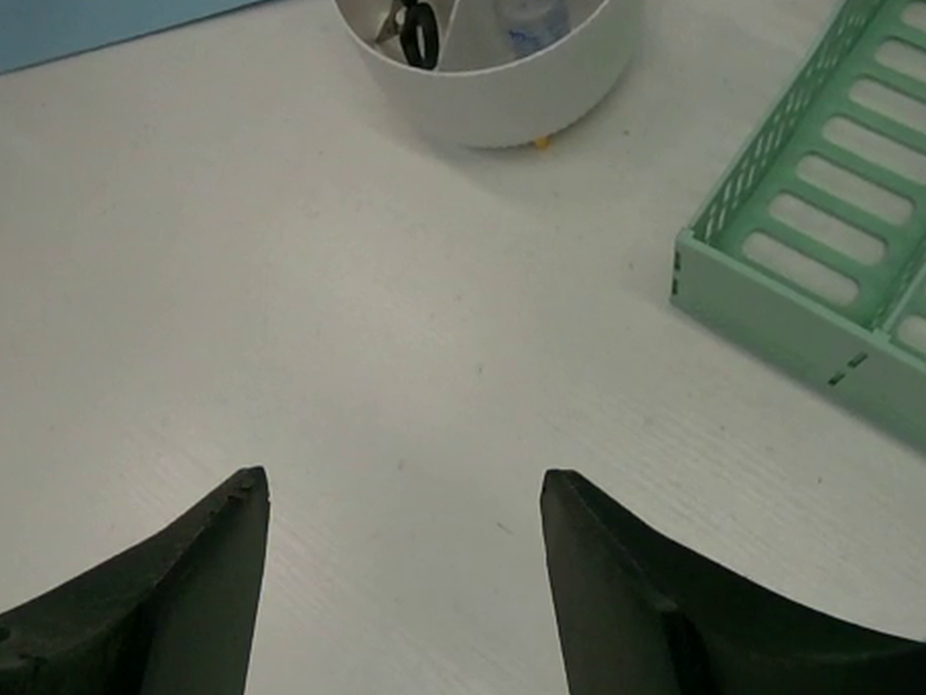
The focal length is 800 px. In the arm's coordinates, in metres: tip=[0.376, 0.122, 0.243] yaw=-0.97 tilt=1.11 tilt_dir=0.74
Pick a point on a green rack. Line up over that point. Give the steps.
Green rack: at (872, 246)
Spot straight below the gripper: (547, 540)
Gap right in the image ≈ 0.161 m
Gap up in the image ≈ 0.132 m
Image right, in the arm's axes = (cos(yaw), sin(yaw)) = (cos(-0.97), sin(-0.97)) = (0.565, -0.825)
Image up, in the arm's axes = (-sin(yaw), cos(yaw)) = (0.825, 0.565)
Move = gap right · image right + gap up · image up = 0.161 · (0.565, -0.825) + 0.132 · (0.825, 0.565) = (0.200, -0.058) m
Goal = tip + move = (0.376, 0.122) + (0.200, -0.058) = (0.576, 0.064) m
Length of the move = √(0.200² + (-0.058)²) = 0.208 m
Lined up to begin with (within 0.02 m)? 0.208 ≥ 0.02, so no
